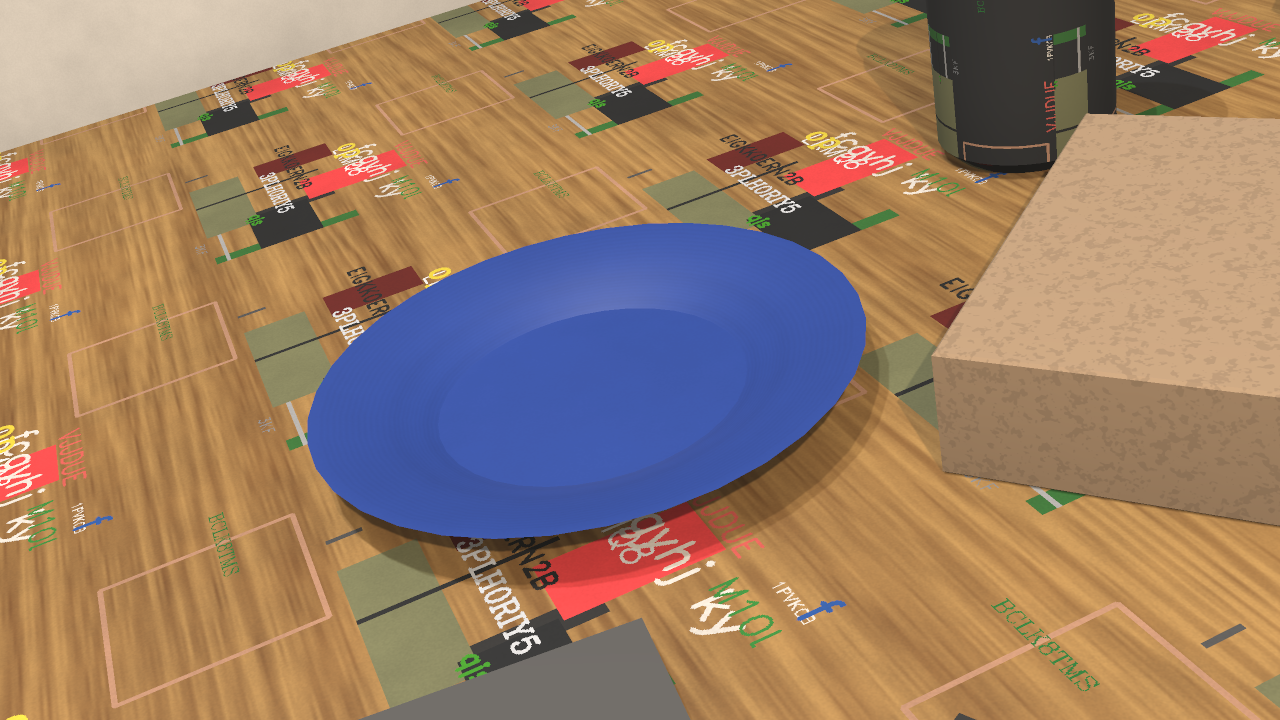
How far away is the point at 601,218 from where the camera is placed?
0.553 metres

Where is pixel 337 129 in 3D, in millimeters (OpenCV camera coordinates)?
(-150, -115, 699)

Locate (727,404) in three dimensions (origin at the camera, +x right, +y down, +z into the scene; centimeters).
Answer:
(2.6, 1.3, 41.7)

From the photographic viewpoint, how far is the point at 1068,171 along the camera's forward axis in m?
0.427

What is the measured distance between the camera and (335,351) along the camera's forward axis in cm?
50.2

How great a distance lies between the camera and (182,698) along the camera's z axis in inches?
14.13

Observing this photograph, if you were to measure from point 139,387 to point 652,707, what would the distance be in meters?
0.274

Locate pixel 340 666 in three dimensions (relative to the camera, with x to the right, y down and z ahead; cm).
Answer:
(-7.6, 7.8, 35.8)

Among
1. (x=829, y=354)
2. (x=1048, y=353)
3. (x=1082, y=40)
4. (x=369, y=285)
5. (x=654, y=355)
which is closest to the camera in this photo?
(x=1048, y=353)

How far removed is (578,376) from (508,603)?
0.332 feet

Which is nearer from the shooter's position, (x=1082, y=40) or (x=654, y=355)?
(x=654, y=355)

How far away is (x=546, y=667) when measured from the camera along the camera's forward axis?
1.093 ft

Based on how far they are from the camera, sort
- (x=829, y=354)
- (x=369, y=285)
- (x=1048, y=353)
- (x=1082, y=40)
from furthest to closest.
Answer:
1. (x=369, y=285)
2. (x=1082, y=40)
3. (x=829, y=354)
4. (x=1048, y=353)

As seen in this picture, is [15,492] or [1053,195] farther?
[15,492]

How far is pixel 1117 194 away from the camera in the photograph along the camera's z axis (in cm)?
40.8

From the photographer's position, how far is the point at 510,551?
384mm

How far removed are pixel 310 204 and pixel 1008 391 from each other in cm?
36.9

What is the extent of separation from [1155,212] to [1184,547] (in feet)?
0.348

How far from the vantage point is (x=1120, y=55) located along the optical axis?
1.935 feet

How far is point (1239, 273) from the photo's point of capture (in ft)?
1.183

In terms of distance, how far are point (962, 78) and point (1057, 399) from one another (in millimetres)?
192

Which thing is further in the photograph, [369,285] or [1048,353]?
[369,285]

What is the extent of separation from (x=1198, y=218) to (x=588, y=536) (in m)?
0.189
